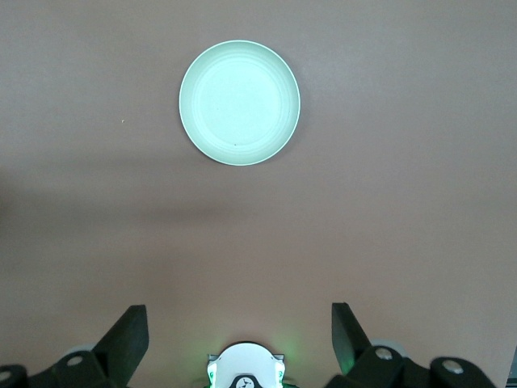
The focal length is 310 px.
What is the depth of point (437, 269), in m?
0.705
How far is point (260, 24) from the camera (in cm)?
56.6
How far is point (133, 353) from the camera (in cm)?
13.2
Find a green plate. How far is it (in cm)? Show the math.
Location: (239, 103)
Opposite edges: (239, 40), (239, 166)
Size in pixels = 166 - 40 = 126 px
Physical size ≈ 22.9 cm
Distance = focal length · physical size / size in pixels = 310 · 22.9 / 126 = 56.3 cm
